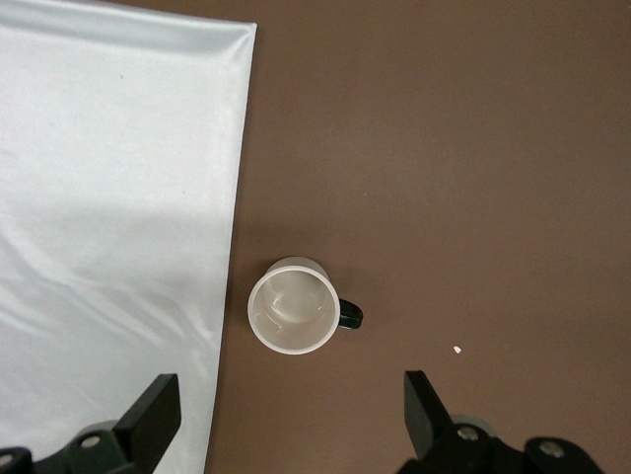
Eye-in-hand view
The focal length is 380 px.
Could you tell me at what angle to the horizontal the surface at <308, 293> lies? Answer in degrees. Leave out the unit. 2
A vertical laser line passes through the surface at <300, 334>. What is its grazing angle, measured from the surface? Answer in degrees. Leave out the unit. 0
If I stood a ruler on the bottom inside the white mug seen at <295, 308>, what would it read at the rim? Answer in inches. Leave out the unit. 3
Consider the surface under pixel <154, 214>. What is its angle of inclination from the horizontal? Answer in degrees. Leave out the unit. 0
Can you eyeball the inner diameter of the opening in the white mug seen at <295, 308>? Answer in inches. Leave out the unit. 3
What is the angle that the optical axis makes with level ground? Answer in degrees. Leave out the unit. 84
